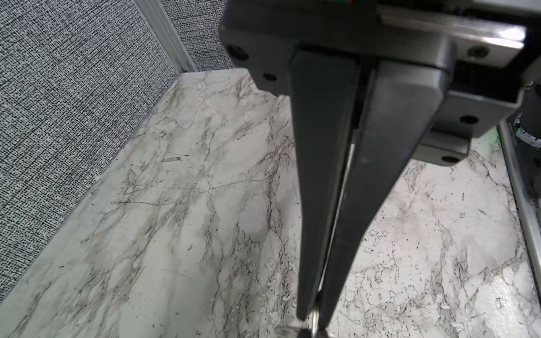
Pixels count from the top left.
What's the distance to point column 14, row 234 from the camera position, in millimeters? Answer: Point column 14, row 234 sits about 513 mm away.
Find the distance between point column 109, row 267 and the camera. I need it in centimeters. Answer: Looks like 43.4 cm.
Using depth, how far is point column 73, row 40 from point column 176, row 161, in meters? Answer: I'd say 0.305 m.
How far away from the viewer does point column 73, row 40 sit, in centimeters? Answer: 60.9 cm, roughly.
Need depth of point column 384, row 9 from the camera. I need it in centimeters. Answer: 7.5 cm from the camera.
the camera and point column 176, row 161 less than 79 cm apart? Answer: Yes
